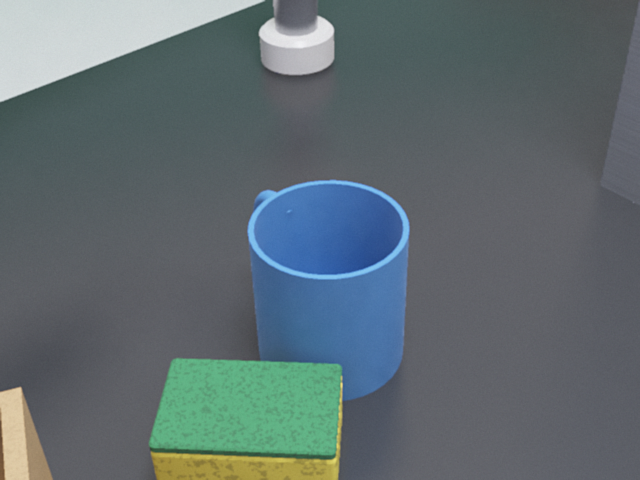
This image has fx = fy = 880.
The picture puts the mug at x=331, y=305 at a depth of 46 cm.
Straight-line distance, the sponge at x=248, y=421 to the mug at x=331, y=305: 7 cm.
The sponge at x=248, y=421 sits 45 cm from the camera.
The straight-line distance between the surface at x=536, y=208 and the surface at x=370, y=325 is 23 cm.
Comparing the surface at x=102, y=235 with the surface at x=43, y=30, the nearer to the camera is the surface at x=102, y=235.
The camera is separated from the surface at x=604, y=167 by 66 cm.
